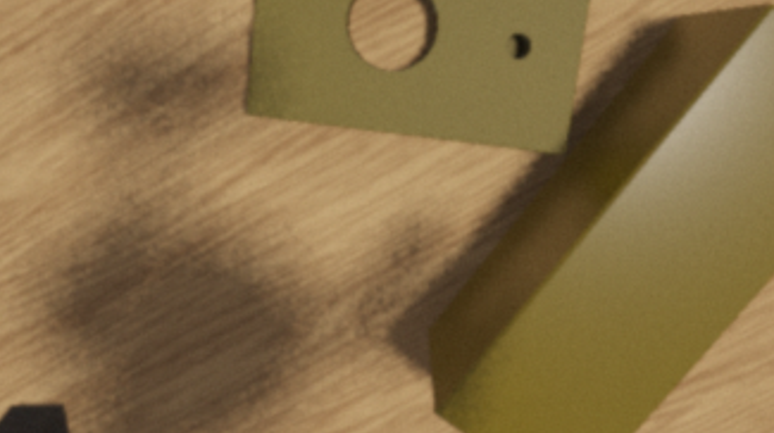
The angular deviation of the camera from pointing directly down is 11°.
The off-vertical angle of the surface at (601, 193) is 1°.
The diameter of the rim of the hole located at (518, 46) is 0.009 metres.
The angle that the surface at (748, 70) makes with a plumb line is 90°.
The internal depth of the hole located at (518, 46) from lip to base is 0.016 metres.
